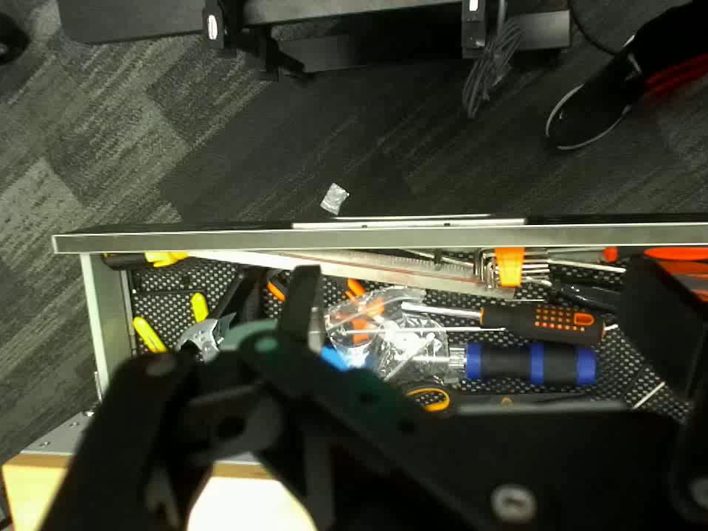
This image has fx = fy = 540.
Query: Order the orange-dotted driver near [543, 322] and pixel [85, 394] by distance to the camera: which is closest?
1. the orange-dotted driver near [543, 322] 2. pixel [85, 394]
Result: 1. the orange-dotted driver near [543, 322]
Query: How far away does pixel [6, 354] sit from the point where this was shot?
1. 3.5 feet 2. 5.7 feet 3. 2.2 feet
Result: 2. 5.7 feet
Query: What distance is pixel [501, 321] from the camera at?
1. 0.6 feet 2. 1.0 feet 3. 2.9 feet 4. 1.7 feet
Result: 4. 1.7 feet
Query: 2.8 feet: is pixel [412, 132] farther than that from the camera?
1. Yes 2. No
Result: 1. Yes
